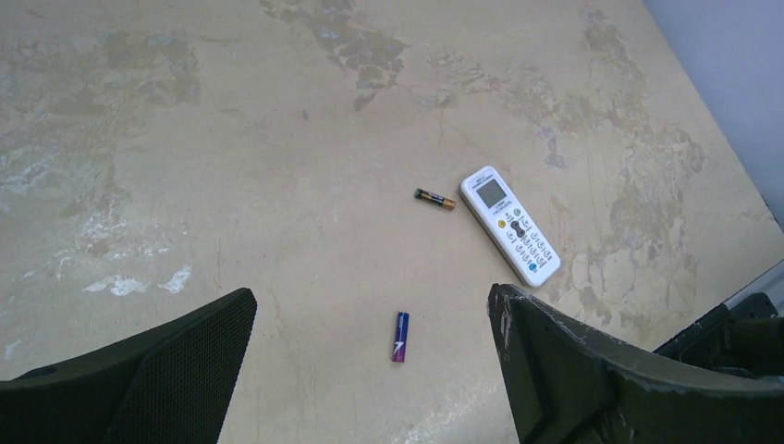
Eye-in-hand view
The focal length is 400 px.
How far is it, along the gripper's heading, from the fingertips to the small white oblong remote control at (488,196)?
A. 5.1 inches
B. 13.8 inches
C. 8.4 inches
C. 8.4 inches
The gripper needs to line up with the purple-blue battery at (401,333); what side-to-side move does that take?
0.4 inches right
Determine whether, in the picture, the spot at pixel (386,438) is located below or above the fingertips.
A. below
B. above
A. below
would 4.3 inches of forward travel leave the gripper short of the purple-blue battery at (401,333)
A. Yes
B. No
B. No
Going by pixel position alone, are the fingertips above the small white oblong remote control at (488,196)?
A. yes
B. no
B. no
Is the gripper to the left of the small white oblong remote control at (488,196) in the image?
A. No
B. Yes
B. Yes
